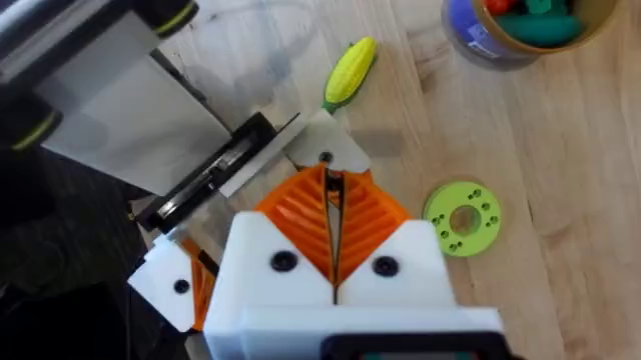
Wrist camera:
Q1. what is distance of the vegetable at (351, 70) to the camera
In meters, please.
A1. Maybe 0.390 meters.

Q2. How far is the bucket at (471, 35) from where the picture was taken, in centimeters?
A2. Estimated at 37.8 centimeters.

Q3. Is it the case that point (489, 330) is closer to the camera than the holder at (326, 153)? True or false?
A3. true

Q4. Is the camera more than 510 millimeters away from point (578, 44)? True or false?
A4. false

